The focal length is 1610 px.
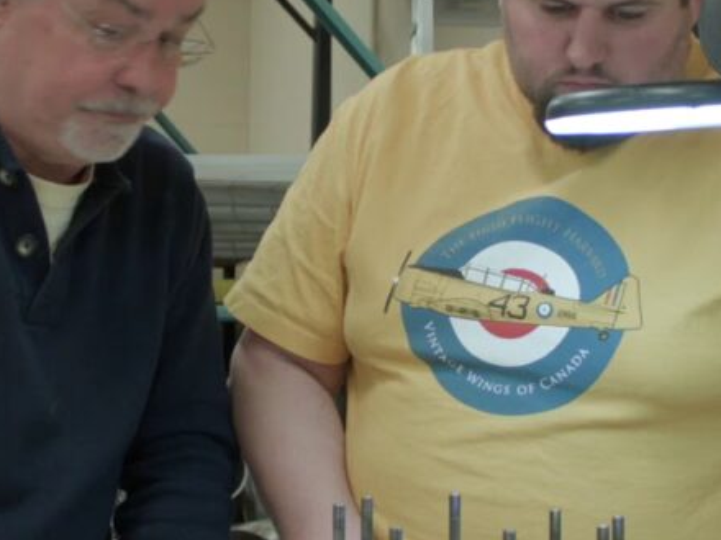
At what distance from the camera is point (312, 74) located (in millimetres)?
5101

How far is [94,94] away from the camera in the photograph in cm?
115

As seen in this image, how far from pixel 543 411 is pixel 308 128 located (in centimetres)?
412

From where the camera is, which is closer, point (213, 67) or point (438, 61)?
point (438, 61)

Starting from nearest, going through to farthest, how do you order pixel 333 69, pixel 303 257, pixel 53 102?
pixel 53 102 → pixel 303 257 → pixel 333 69

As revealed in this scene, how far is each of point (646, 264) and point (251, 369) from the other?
1.17 ft

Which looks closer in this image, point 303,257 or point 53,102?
point 53,102

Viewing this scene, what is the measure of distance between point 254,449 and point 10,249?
0.29 m

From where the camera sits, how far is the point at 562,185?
1327 mm

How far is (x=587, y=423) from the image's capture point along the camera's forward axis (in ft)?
4.13

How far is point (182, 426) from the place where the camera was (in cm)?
131

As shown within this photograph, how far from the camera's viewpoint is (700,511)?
1.26 meters

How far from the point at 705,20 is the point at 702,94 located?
0.18 m

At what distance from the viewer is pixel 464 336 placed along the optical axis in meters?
1.31

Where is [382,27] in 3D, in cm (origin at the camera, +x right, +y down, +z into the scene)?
(6, -71, 467)

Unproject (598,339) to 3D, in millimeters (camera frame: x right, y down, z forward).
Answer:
(187, 54, 1265)

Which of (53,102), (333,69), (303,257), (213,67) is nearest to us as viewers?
(53,102)

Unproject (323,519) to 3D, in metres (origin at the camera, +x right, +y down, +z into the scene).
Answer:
(-0.03, 0.20, 1.29)

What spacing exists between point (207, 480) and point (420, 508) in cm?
17

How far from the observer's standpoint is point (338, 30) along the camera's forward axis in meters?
3.34

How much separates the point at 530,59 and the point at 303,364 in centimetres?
33

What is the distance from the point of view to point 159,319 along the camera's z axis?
4.17ft

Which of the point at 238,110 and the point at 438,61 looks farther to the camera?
the point at 238,110
